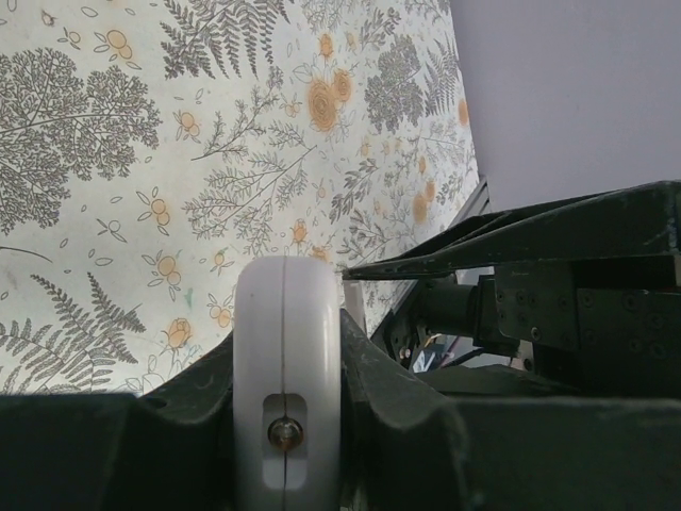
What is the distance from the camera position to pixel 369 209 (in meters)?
0.482

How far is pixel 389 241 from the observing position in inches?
20.43

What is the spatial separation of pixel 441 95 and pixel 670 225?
0.543m

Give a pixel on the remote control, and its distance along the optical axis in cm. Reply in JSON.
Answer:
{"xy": [286, 352], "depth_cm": 7.0}

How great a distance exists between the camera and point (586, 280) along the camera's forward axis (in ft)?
0.599

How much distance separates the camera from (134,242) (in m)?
0.259

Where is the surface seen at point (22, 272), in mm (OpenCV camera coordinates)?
(-154, 8, 209)

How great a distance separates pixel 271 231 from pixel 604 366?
24.4 cm

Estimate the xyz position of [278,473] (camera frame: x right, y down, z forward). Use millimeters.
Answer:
(-10, 34, 70)

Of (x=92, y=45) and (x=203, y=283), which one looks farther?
(x=203, y=283)

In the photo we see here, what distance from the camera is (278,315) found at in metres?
0.070

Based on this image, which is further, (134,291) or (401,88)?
(401,88)

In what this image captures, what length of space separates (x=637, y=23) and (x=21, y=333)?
728mm

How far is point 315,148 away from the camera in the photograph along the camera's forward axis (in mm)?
403

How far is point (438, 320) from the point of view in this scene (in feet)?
1.818

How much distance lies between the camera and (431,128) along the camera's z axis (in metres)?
0.610

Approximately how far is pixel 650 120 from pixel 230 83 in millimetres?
594

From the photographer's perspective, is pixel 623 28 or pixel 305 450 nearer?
pixel 305 450

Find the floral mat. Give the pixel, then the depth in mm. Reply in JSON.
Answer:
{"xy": [15, 160], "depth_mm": 206}
